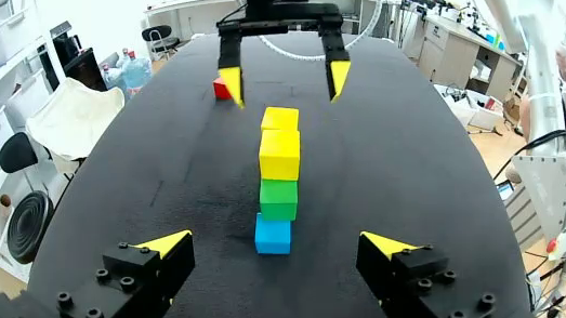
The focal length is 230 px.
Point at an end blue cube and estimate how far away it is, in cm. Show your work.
Location: (272, 234)
Edges: (255, 233), (290, 233)
Span in the image = 290 - 255 = 35 px
Physical span ≈ 3.0 cm
Depth = focal length × physical span / span in the image = 230 × 3.0 / 35 = 19.7 cm
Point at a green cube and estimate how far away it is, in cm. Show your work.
Location: (277, 195)
Edges: (278, 181), (278, 220)
Span in the image = 220 - 181 = 39 px
Physical span ≈ 3.4 cm
Depth = focal length × physical span / span in the image = 230 × 3.4 / 39 = 20.1 cm
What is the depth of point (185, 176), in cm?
27.2
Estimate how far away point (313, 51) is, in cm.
54.8
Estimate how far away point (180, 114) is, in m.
0.37
